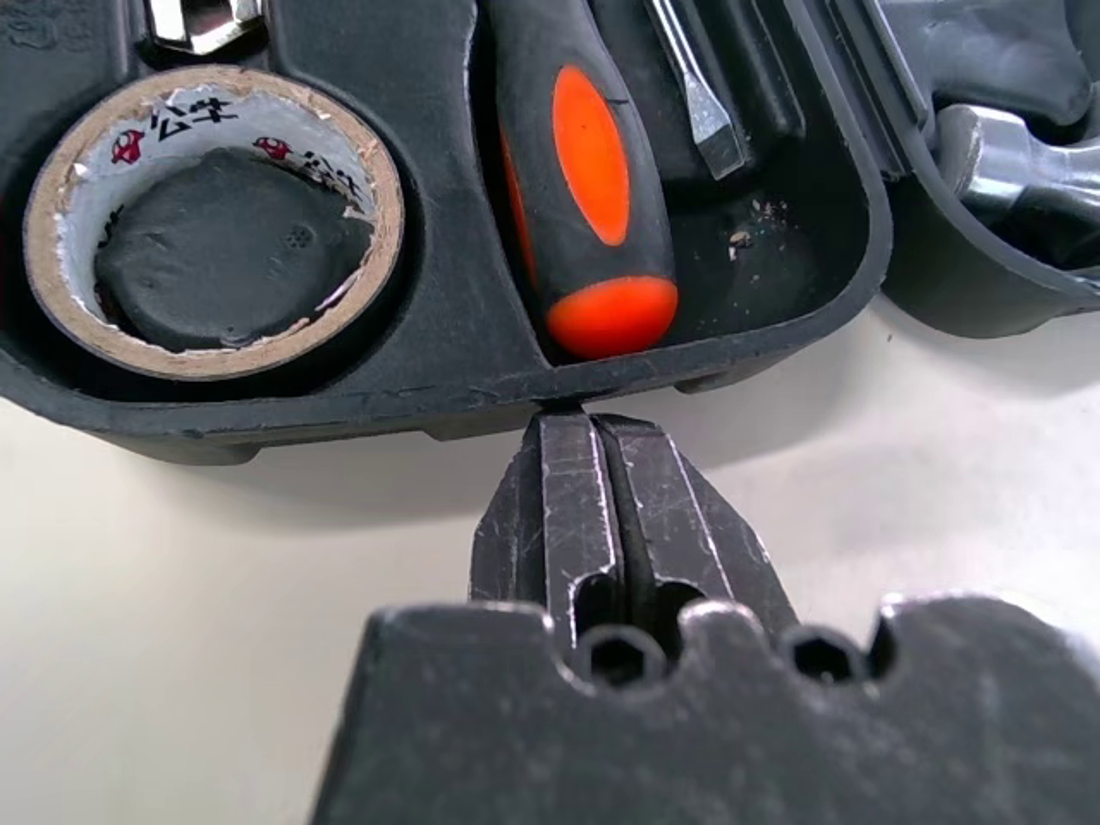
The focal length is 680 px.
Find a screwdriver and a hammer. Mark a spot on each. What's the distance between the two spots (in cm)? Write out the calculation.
Screwdriver: pixel (590, 213), depth ≈ 11.3 cm
Hammer: pixel (999, 167), depth ≈ 13.1 cm
Gap in the image plane ≈ 8.3 cm
Depth gap = 13.1 - 11.3 = 1.8 cm
Straight-line distance = √(gap in the image plane² + depth gap²) = √(8.3² + 1.8²) = 8.5 cm
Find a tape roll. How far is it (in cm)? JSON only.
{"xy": [146, 133], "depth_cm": 11.4}
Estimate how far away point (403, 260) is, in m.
0.113
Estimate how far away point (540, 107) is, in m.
0.119
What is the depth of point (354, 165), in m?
0.118
